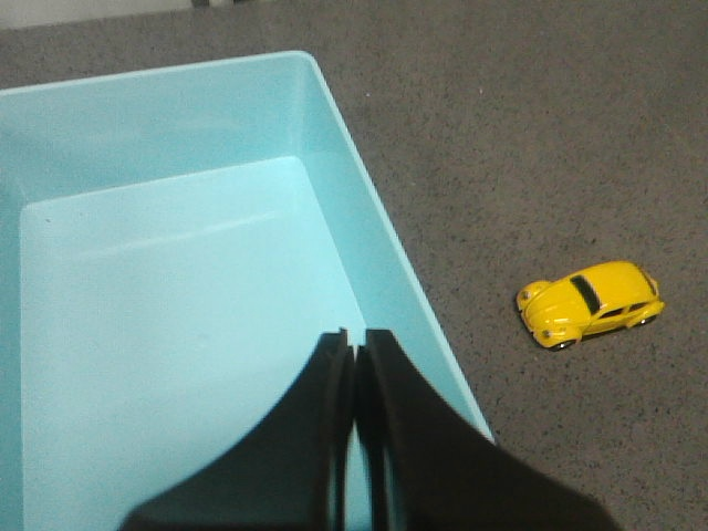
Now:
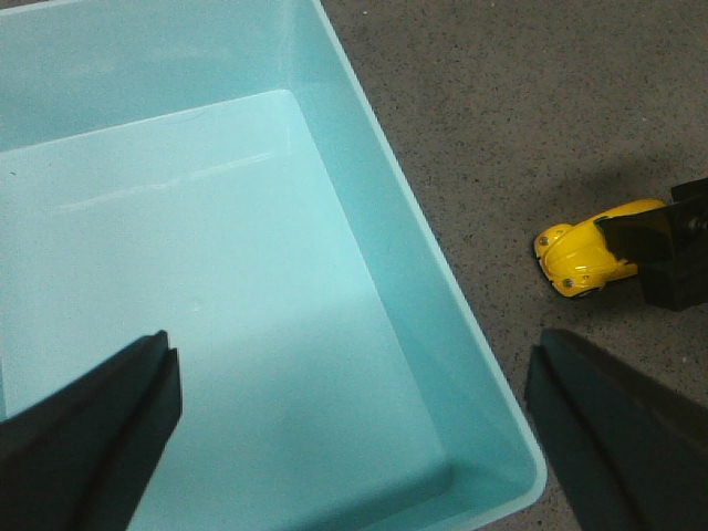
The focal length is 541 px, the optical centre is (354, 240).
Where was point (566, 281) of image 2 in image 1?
[545, 332]
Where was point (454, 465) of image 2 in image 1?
hidden
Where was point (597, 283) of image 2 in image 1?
[574, 335]
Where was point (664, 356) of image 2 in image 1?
[637, 406]
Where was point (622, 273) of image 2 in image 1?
[597, 328]
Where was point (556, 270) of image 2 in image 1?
[536, 322]
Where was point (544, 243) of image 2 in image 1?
[525, 298]
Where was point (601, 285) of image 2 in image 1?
[577, 338]
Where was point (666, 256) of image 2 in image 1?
moved
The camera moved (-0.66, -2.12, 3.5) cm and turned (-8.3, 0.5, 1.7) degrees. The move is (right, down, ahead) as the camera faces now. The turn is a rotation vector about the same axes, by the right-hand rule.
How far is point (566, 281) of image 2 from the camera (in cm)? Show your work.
In image 1: (545, 332)
Lens distortion: small
Without the rotation = (545, 332) rotated by (8.3, -0.5, -1.7) degrees = (539, 247)
Disparity in y = 247 - 281 = -34 px
Pixels from centre = 247 - 240 = 7 px
Depth = (focal length * move down - pixels from centre * move ahead) / disparity = (541 * (-2.12) - 7 * 3.5) / (-34) = (-1146.92 - 24.5) / (-34) = -1171.42 / (-34) = 34.5 cm
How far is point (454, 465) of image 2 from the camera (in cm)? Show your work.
In image 1: hidden, so can't triangulate
Estimated depth ≈ 29.6 cm
